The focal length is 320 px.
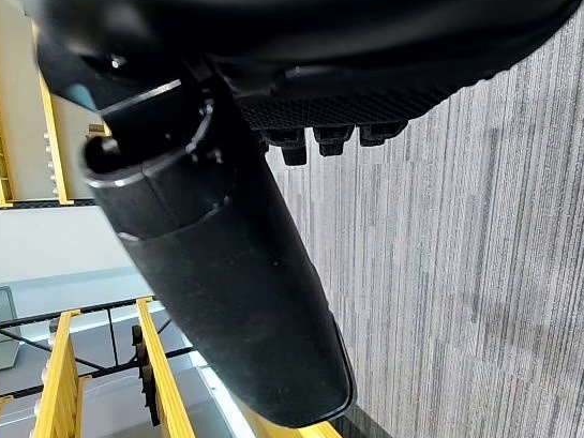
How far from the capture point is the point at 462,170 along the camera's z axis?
28.28 inches

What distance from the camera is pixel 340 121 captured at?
0.239ft

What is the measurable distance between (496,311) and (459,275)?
0.11 meters

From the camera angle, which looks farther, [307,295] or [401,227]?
[401,227]

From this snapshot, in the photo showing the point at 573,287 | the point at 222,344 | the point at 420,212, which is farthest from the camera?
the point at 420,212

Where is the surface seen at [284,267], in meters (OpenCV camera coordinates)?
(-0.002, 0.010, 0.065)

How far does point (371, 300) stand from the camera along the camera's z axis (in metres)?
1.01

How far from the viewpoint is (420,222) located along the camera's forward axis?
83.0 cm

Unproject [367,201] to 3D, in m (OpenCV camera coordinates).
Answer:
(0.237, -0.054, 1.022)

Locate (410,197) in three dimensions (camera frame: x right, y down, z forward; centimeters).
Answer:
(31.4, -5.7, 85.4)

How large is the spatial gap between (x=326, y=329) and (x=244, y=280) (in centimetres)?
2.6

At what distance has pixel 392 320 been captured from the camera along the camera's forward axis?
36.65 inches

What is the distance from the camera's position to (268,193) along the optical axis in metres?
0.06

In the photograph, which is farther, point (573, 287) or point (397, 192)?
point (397, 192)

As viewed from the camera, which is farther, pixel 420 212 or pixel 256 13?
pixel 420 212

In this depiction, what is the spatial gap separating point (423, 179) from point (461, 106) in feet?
0.59

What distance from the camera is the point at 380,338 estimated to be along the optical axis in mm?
977

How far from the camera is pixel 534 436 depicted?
594 mm

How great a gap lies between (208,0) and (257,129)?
0.03m

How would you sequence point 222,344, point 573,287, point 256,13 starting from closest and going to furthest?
point 256,13
point 222,344
point 573,287

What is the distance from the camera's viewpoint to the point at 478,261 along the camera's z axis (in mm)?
689

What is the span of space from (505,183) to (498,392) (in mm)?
440

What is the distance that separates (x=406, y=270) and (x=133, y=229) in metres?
0.90
